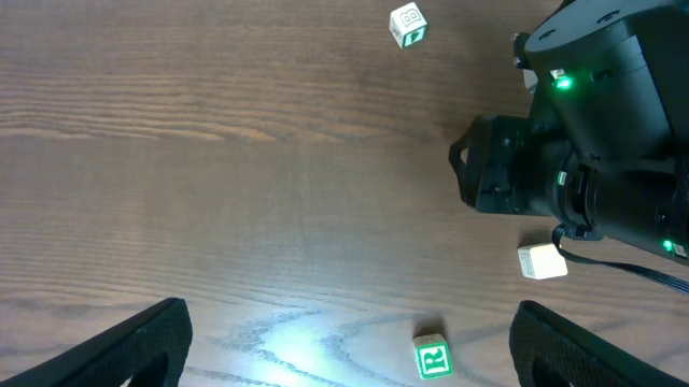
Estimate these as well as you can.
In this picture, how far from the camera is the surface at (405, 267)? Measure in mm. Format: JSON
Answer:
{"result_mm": 364}
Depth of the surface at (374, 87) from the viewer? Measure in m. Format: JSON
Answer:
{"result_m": 0.395}
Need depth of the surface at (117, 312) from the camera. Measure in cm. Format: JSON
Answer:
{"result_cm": 37.5}
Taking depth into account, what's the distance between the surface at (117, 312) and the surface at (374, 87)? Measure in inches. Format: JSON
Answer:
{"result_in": 14.7}
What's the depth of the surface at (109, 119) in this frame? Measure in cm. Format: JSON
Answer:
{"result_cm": 41.0}
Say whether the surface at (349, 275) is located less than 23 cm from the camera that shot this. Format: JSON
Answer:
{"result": false}
